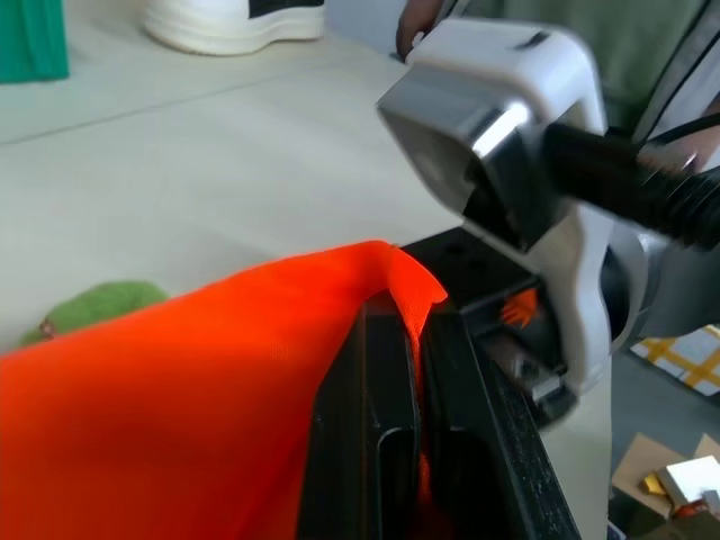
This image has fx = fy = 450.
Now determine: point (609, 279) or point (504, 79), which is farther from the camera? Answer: The farther one is point (609, 279).
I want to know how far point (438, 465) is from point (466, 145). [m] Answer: Roughly 0.055 m.
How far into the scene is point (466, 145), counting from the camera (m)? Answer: Its depth is about 0.081 m.
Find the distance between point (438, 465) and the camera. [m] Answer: It's about 0.063 m away.
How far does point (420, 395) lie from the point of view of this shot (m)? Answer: It's 0.069 m away.
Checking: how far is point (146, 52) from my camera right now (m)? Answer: 0.430 m.
